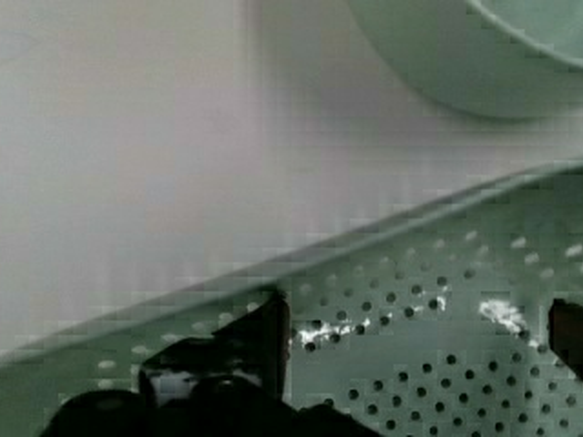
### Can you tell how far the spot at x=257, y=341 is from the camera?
126 mm

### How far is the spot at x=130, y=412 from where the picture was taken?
96 mm

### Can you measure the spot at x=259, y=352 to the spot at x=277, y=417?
30 mm

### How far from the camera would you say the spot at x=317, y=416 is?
86 mm

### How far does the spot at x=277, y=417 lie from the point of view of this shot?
91 mm

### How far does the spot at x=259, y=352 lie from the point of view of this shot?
121 mm

